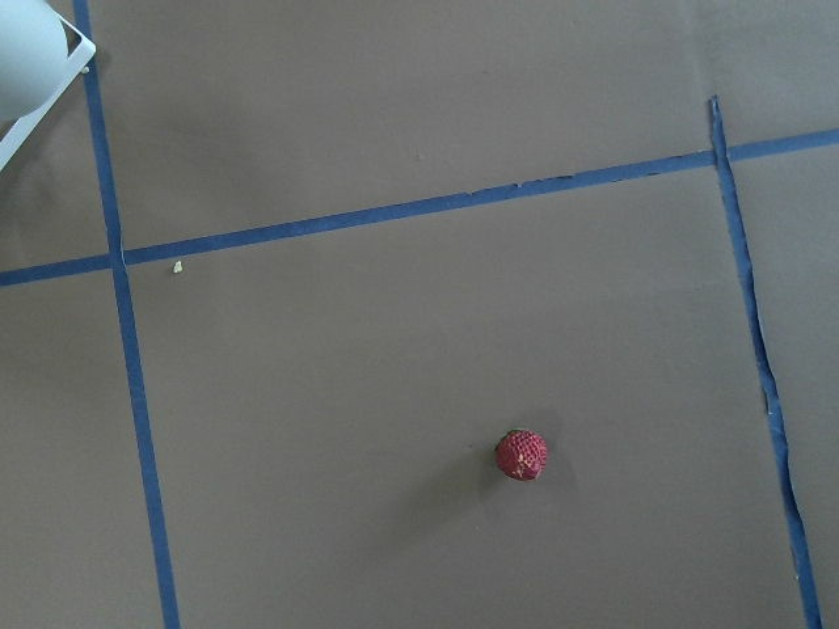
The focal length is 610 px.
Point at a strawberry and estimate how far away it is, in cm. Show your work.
Location: (522, 451)
Edges: (496, 455), (547, 455)
Size in pixels = 547 − 496 = 51 px
True size ≈ 3.0 cm
Depth = focal length × true size ÷ size in pixels = 610 × 3.0 ÷ 51 = 35.9 cm
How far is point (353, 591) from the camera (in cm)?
38.7
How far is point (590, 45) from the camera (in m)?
0.399
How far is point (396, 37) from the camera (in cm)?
40.1
